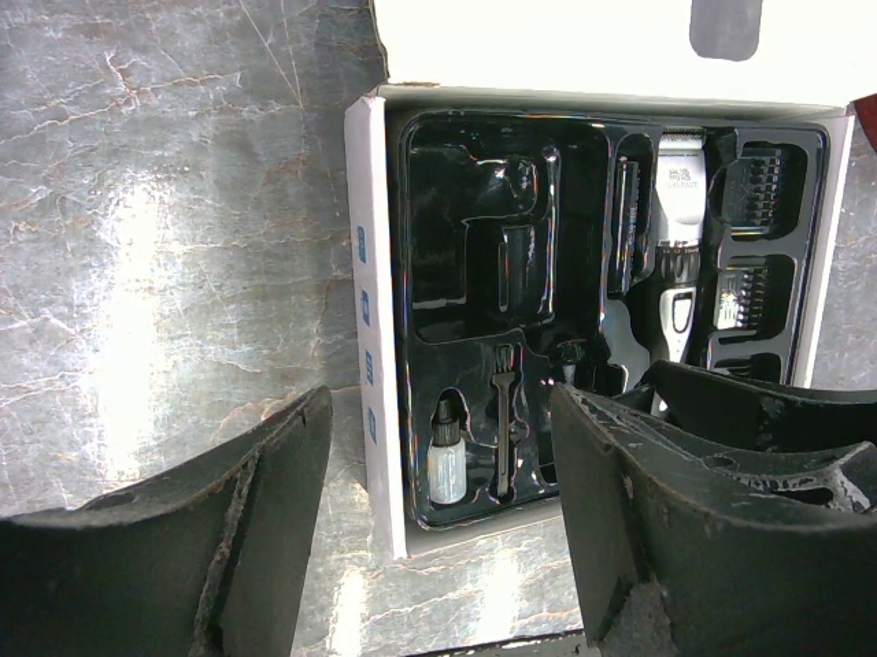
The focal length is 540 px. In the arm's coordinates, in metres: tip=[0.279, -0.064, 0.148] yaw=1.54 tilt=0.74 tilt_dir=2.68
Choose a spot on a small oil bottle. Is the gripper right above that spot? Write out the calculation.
Small oil bottle: at (450, 463)
Where the gripper would land: (366, 331)
Gap right in the image ≈ 0.037 m
Gap up in the image ≈ -0.069 m
Image right, in the arm's axes = (cos(yaw), sin(yaw)) = (cos(1.54), sin(1.54)) = (0.031, 1.000)
Image up, in the arm's axes = (-sin(yaw), cos(yaw)) = (-1.000, 0.031)
Move = gap right × image right + gap up × image up = 0.037 × (0.031, 1.000) + (-0.069) × (-1.000, 0.031) = (0.070, 0.035) m
Goal = tip + move = (0.279, -0.064) + (0.070, 0.035) = (0.349, -0.029) m
Distance to move = √(0.070² + 0.035²) = 0.078 m
Lined up (within 0.02 m)? 0.078 ≥ 0.02, so no
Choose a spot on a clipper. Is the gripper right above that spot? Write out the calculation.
Clipper: at (676, 233)
Where the gripper would land: (366, 331)
Gap right in the image ≈ 0.166 m
Gap up in the image ≈ 0.038 m
Image right, in the arm's axes = (cos(yaw), sin(yaw)) = (cos(1.54), sin(1.54)) = (0.031, 1.000)
Image up, in the arm's axes = (-sin(yaw), cos(yaw)) = (-1.000, 0.031)
Move = gap right × image right + gap up × image up = 0.166 × (0.031, 1.000) + 0.038 × (-1.000, 0.031) = (-0.033, 0.167) m
Goal = tip + move = (0.279, -0.064) + (-0.033, 0.167) = (0.246, 0.103) m
Distance to move = √((-0.033)² + 0.167²) = 0.170 m
Lined up (within 0.02 m)? 0.170 ≥ 0.02, so no
